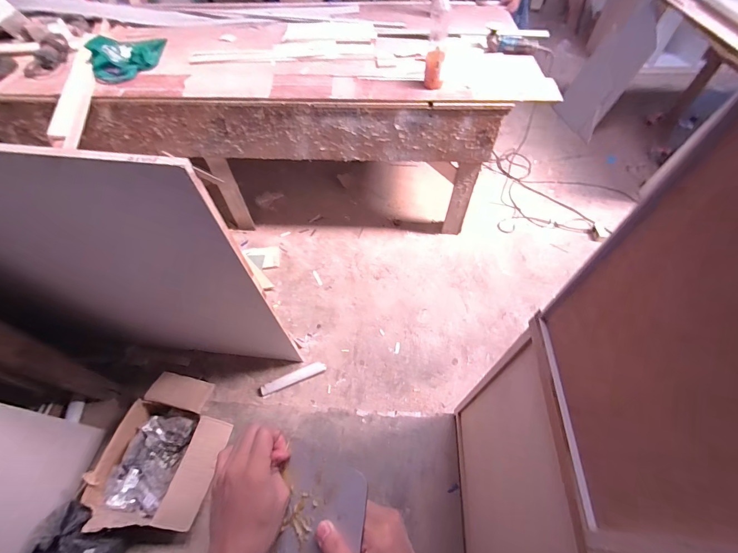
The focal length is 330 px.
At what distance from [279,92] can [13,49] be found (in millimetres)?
1571

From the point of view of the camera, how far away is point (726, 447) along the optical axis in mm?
337

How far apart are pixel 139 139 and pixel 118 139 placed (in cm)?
12.2

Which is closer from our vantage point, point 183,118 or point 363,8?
point 183,118

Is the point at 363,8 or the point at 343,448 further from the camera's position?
the point at 363,8

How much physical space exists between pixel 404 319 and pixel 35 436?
5.035 ft

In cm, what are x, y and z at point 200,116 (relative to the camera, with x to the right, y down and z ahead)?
(-78.6, -74.5, 154.9)

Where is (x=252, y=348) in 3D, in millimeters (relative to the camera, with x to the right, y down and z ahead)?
(-659, 408, 1882)

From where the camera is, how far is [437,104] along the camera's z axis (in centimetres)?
143.5

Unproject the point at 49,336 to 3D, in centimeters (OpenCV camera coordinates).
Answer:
(-118.1, 22.1, 123.0)

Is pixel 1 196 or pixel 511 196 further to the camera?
pixel 511 196

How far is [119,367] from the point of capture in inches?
59.21

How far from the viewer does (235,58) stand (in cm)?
174.1

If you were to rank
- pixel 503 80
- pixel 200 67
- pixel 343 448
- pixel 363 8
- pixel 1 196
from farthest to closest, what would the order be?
pixel 363 8, pixel 200 67, pixel 503 80, pixel 343 448, pixel 1 196

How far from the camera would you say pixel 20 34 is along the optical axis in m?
1.828

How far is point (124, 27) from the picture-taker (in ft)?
6.716

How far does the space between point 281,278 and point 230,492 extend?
1.619 meters

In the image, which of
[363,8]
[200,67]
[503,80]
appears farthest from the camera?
[363,8]

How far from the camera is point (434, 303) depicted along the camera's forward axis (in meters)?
1.856

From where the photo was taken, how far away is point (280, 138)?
63.41 inches

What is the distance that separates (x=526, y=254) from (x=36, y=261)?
7.290 ft

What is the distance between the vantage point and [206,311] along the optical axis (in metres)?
1.756

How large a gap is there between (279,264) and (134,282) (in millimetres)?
730
